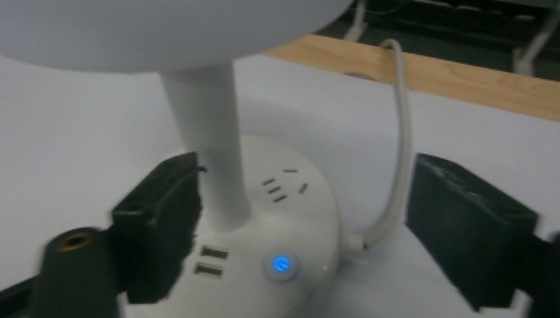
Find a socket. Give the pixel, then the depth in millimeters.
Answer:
[281,185], 172 millimeters

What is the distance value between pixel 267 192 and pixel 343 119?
0.115 m

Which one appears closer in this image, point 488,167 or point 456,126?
point 488,167

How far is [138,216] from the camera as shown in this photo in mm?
63

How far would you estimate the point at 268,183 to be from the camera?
17.3 centimetres

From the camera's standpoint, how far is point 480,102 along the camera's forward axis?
29.6cm

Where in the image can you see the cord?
(405, 150)

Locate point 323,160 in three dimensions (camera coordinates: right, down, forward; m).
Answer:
(0.032, 0.001, 0.225)

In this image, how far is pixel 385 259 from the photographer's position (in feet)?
0.581

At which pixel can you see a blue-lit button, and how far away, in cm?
[281, 265], 14.2 cm

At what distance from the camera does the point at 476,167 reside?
0.734 ft

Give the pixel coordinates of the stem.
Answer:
[215, 157]

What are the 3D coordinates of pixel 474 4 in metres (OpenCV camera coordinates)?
(0.912, -0.722, 1.442)

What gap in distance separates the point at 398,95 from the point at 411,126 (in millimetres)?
40

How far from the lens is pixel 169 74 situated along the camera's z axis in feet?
0.290

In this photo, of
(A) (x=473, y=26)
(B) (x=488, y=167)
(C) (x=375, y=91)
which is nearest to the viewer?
(B) (x=488, y=167)

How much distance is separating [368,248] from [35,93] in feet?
1.001

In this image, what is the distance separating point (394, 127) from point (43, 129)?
0.282 metres

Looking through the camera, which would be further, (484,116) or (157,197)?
(484,116)

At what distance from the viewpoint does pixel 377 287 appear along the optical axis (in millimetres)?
167

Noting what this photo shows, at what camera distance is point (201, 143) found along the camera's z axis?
0.360 ft
